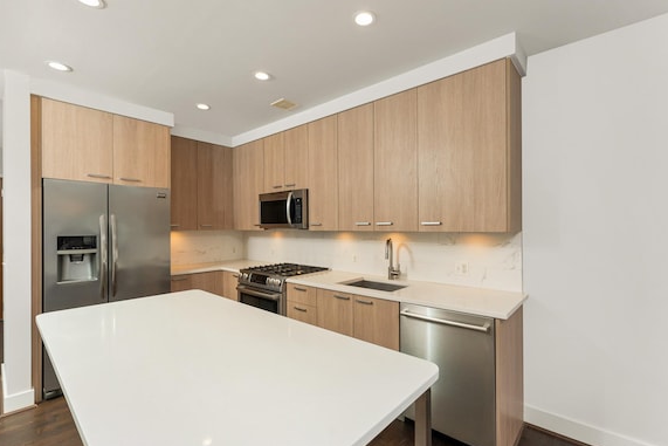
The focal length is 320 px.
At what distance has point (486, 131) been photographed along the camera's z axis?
6.67 ft

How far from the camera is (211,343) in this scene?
1.28 metres

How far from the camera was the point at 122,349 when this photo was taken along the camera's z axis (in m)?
1.23

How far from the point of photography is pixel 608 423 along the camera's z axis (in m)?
1.90

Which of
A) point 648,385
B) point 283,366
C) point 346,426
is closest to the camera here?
point 346,426

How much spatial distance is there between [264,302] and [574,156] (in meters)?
2.72

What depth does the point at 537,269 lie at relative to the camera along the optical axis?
2166 millimetres

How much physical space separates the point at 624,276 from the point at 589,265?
0.18 metres

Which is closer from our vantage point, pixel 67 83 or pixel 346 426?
pixel 346 426

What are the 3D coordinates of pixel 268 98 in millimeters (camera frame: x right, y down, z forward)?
(-579, -1101, 2933)

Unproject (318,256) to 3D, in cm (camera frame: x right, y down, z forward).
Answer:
(-16, 38, 362)

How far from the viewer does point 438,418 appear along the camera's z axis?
201 centimetres

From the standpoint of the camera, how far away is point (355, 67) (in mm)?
2347

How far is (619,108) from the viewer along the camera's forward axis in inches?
74.9

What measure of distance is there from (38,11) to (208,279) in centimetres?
264

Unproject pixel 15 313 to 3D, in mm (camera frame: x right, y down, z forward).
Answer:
(-2382, 680, 2478)

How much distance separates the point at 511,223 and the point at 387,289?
3.83ft

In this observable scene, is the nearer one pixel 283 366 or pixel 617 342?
pixel 283 366

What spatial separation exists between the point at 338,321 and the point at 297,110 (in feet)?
6.70

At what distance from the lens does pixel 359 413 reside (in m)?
0.80

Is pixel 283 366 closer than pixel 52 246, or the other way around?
pixel 283 366

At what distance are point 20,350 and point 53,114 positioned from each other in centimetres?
185

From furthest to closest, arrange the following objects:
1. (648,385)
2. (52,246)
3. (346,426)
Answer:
(52,246)
(648,385)
(346,426)
